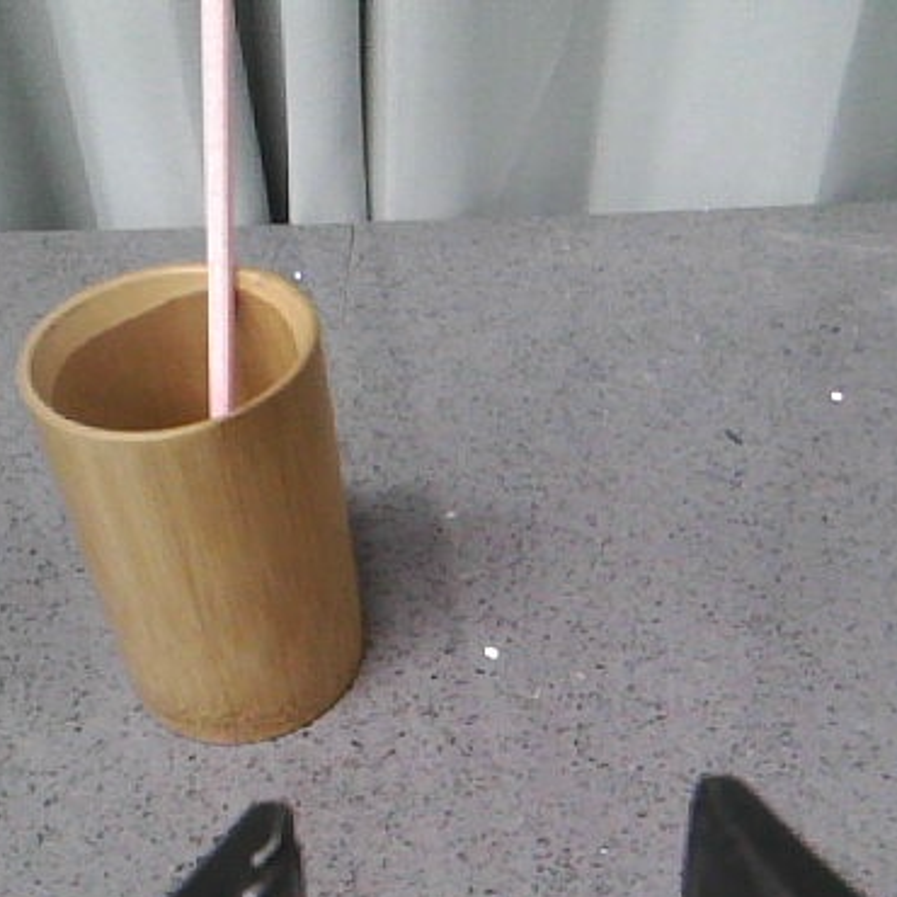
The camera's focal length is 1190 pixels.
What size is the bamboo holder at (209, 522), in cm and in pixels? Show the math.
Real size ≈ 14.5 cm
Edges: (156, 270), (228, 740)
Apparent size = √((228 - 156)² + (740 - 270)²) = 475 px
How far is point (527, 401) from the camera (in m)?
0.515
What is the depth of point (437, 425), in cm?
50.4
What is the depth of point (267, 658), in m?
0.356
